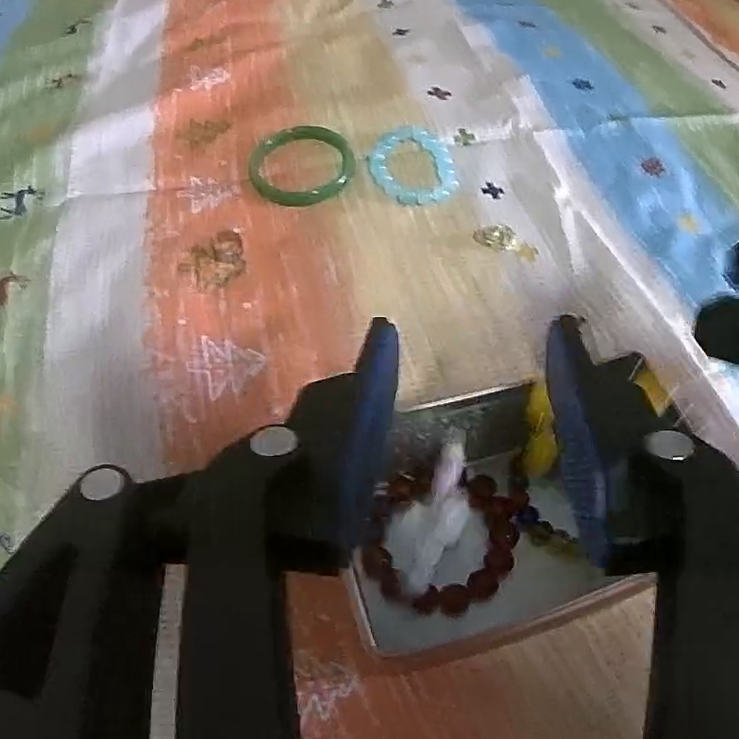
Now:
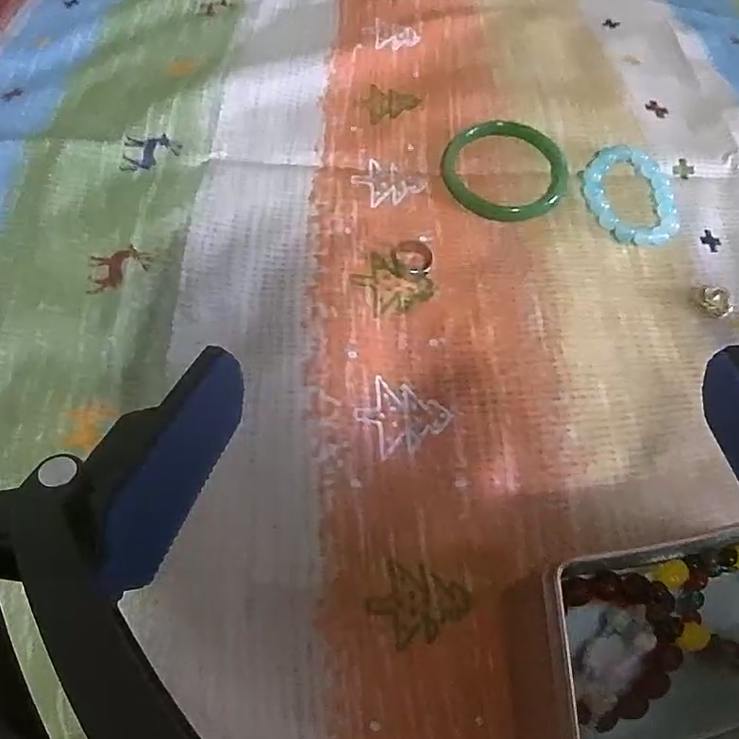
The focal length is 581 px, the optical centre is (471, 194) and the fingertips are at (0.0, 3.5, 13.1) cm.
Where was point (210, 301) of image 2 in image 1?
[73, 302]
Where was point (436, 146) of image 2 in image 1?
[244, 158]
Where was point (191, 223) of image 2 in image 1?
[54, 248]
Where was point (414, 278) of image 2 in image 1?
[230, 260]
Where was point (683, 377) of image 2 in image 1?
[471, 303]
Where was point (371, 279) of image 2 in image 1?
[194, 266]
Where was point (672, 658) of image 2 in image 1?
[507, 532]
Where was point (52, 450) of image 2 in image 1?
out of view
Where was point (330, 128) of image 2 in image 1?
[158, 159]
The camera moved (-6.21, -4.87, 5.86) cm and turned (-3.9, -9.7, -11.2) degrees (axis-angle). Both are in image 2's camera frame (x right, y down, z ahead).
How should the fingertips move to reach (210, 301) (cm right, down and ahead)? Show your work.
Match in image 1: (73, 302)
Lens distortion: large, but it mostly cancels out here
With the camera's turn undone = (73, 302) rotated by (3.9, 9.7, 11.2) degrees = (197, 191)
Parallax in y = 191 - 301 = -110 px
Pixels from centre = 191 - 194 = -3 px
Depth = (focal length * move down - pixels from centre * move ahead) / parallax = (581 * (-4.87) - (-3) * 5.86) / (-110) = (-2829.47 - (-17.58)) / (-110) = -2811.89 / (-110) = 25.6 cm
Right of the camera ~ -12.5 cm
Down from the camera ~ 5.1 cm
Offset = (right, down, depth) - fingertips = (-12.5, 5.1, 25.6) - (0.0, 3.5, 13.1) = (-12.5, 1.6, 12.5) cm
Would closing now pinch that exact spot? no
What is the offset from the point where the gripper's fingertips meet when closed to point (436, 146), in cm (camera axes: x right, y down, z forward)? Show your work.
Match in image 1: (244, 158)
Lens distortion: too large to triangulate
Depth ~ 35.0 cm
Right of the camera = (x - centre x) * depth / focal length = (436 - 471) * 35.0 / 581 = -2.1 cm
Down from the camera = (y - centre y) * depth / focal length = (146 - 194) * 35.0 / 581 = -2.9 cm
Offset = (right, down, depth) - fingertips = (-2.1, -2.9, 35.0) - (0.0, 3.5, 13.1) = (-2.1, -6.4, 21.9) cm
Would closing now pinch that exact spot? no
